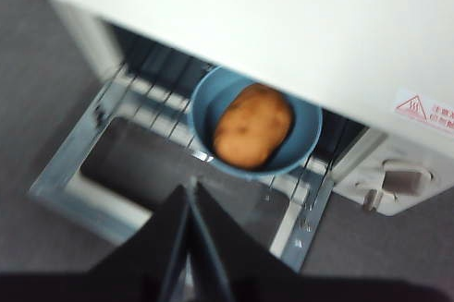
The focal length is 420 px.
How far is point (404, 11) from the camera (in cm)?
32.7
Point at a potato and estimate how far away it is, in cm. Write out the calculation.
Position in the image: (254, 124)
Edges: (227, 108), (278, 146)
Size in the image = sqrt((278 - 227)**2 + (146 - 108)**2) = 64 px
Real size ~ 5.7 cm
Depth = focal length * real size / size in the image = 420 * 5.7 / 64 = 37.4 cm
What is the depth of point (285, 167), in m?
0.356
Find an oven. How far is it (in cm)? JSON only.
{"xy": [357, 22], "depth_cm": 32.5}
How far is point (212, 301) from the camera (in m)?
0.091
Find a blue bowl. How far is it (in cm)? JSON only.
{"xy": [219, 87], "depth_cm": 39.9}
